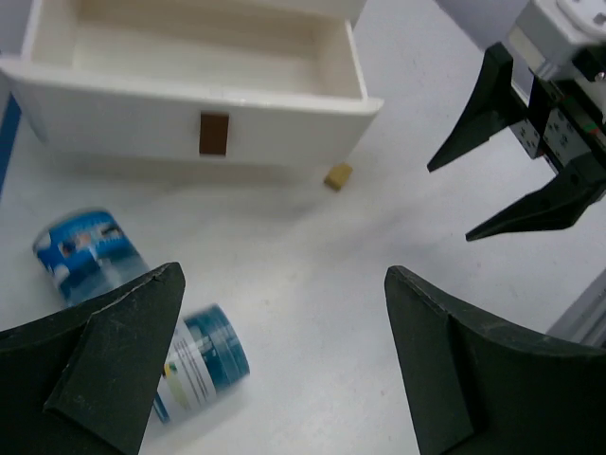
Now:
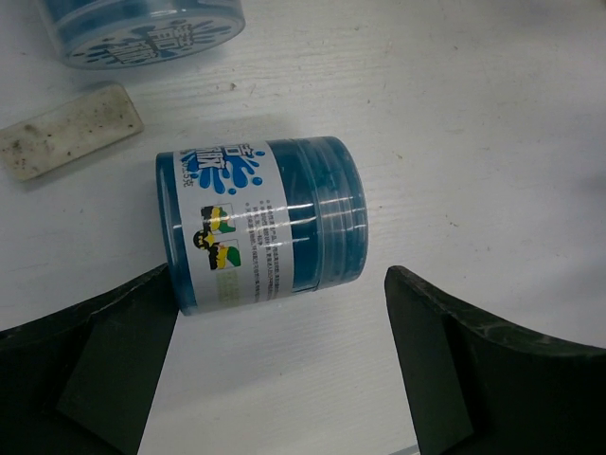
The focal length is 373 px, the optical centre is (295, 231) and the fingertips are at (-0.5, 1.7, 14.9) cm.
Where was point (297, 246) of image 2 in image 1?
[206, 359]
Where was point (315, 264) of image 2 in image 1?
[221, 367]
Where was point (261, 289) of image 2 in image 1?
[197, 389]
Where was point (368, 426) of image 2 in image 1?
out of view
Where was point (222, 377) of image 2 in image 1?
out of view
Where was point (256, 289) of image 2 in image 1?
[194, 390]
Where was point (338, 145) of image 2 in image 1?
[215, 307]
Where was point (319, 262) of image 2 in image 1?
[222, 365]
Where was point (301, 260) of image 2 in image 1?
[211, 366]
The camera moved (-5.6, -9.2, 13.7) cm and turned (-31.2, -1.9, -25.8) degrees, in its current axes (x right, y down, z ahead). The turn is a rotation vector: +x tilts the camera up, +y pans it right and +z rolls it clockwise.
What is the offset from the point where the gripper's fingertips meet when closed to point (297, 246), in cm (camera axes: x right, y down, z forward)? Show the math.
Match in image 1: (206, 359)
Lens distortion: small
Without the rotation = (206, 359) rotated by (31.2, 1.9, 25.8) degrees = (219, 108)
Shift in y = 108 − 246 = -138 px
Pixels from centre = 108 − 231 = -123 px
Depth = (focal length × move down − pixels from centre × move ahead) / shift = (373 × (-9.2) − (-123) × 13.7) / (-138) = (-3431.6 − (-1685.1)) / (-138) = -1746.5 / (-138) = 12.7 cm
Right of the camera = (x − centre x) × depth / focal length = (297 − 295) × 12.7 / 373 = 0.1 cm
Down from the camera = (y − centre y) × depth / focal length = (246 − 231) × 12.7 / 373 = 0.5 cm
Offset = (right, down, depth) − fingertips = (0.1, 0.5, 12.7) − (-0.5, 1.7, 14.9) = (0.6, -1.2, -2.2) cm
Is that point where the fingertips would close? no
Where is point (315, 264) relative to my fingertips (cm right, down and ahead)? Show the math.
Match in image 1: (221, 367)
Lens distortion: small
Without the rotation = (221, 367) rotated by (31.2, 1.9, 25.8) degrees = (230, 122)
Shift in y = 122 − 264 = -142 px
Pixels from centre = 122 − 231 = -109 px
Depth = (focal length × move down − pixels from centre × move ahead) / shift = (373 × (-9.2) − (-109) × 13.7) / (-142) = (-3431.6 − (-1493.3)) / (-142) = -1938.3 / (-142) = 13.7 cm
Right of the camera = (x − centre x) × depth / focal length = (315 − 295) × 13.7 / 373 = 0.7 cm
Down from the camera = (y − centre y) × depth / focal length = (264 − 231) × 13.7 / 373 = 1.2 cm
Offset = (right, down, depth) − fingertips = (0.7, 1.2, 13.7) − (-0.5, 1.7, 14.9) = (1.2, -0.5, -1.2) cm
Is that point where the fingertips would close? maybe
